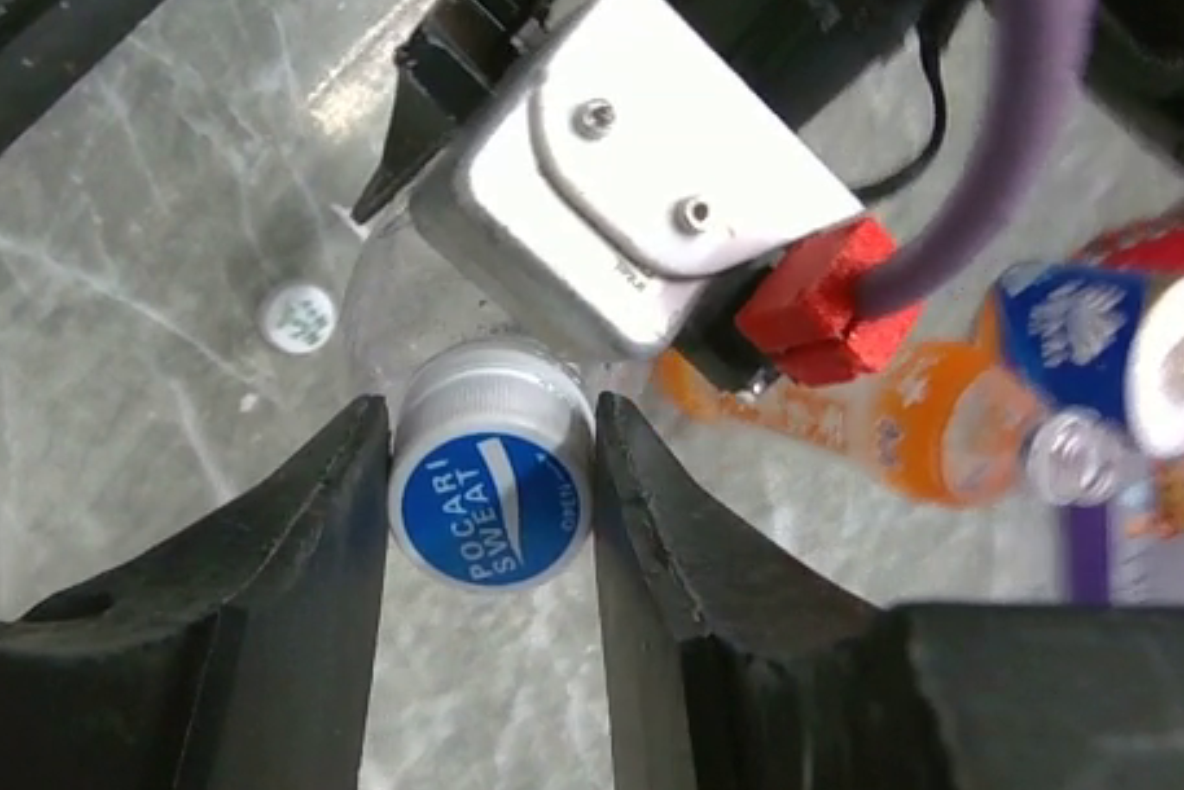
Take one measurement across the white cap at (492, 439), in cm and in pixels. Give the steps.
Real size ≈ 3.6 cm
Opposite edges: (485, 590), (497, 341)
Size in pixels = sqrt((497 - 485)^2 + (590 - 341)^2) = 249 px
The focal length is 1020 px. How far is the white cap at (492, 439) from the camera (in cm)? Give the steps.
Depth = focal length * real size / size in pixels = 1020 * 3.6 / 249 = 14.7 cm
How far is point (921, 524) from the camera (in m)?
0.636
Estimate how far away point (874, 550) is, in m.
0.619
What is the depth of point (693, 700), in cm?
5.6
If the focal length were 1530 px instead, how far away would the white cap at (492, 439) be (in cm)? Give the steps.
Depth = focal length * real size / size in pixels = 1530 * 3.6 / 249 = 22.1 cm
